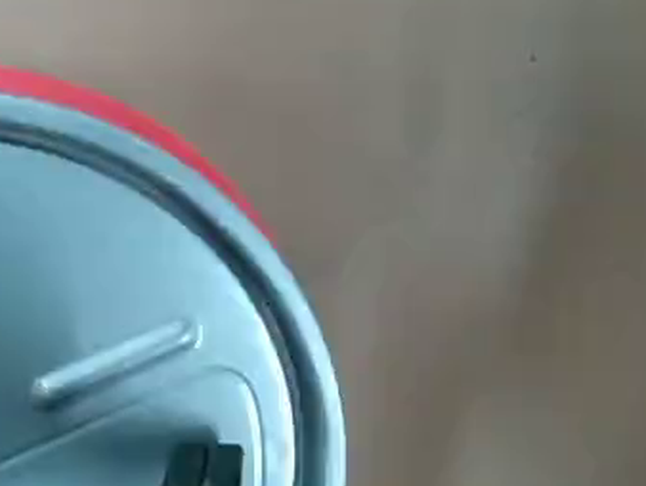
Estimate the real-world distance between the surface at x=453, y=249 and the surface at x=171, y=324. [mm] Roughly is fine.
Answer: 281 mm.
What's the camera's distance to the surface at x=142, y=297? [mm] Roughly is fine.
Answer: 144 mm.
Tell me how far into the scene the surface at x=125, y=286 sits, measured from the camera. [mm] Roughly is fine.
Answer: 143 mm.
